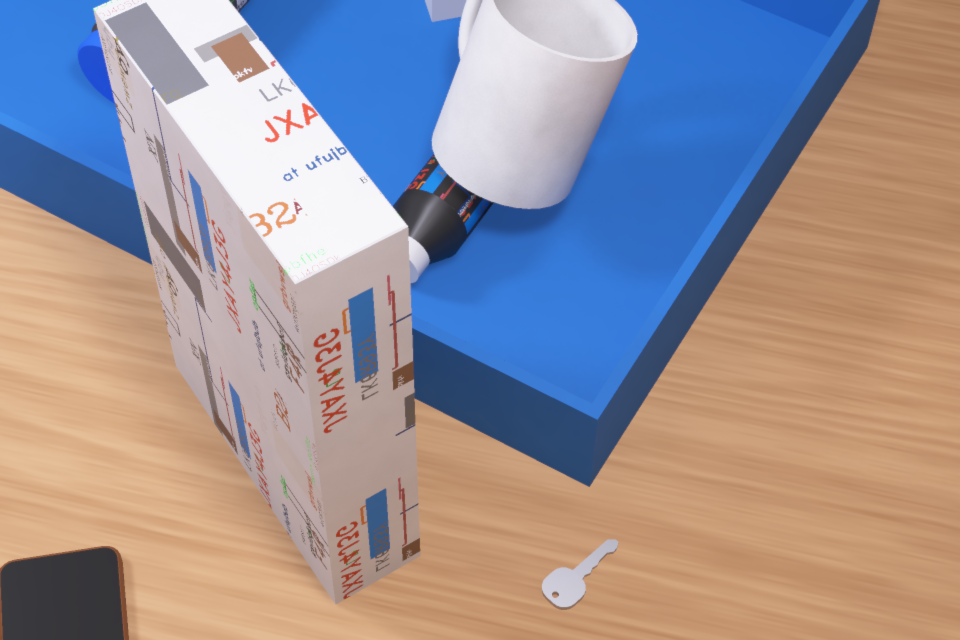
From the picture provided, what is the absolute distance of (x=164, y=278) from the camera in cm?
101.1

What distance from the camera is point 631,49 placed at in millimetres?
1056

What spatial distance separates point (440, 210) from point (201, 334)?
0.624ft

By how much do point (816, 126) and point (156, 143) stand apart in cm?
51.2

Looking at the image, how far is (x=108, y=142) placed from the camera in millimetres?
1203

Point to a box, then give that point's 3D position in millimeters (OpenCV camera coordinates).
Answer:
(274, 280), at (-89, -17, 796)

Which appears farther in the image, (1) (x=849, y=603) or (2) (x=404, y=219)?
(2) (x=404, y=219)

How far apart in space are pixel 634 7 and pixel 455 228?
256 mm

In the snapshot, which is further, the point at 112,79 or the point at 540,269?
the point at 540,269

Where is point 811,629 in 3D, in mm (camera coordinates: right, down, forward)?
(183, 171, 1015)

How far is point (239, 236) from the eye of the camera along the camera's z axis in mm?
814

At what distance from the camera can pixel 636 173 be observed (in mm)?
1193

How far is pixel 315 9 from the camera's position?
1.27 metres

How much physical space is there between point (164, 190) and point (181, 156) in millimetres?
69

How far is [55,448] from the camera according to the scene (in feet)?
3.53

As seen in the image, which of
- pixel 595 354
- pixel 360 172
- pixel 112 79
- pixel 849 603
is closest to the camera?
pixel 360 172

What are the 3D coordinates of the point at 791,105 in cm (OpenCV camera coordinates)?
(19.2, -13.2, 113.2)

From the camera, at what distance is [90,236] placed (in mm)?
1164
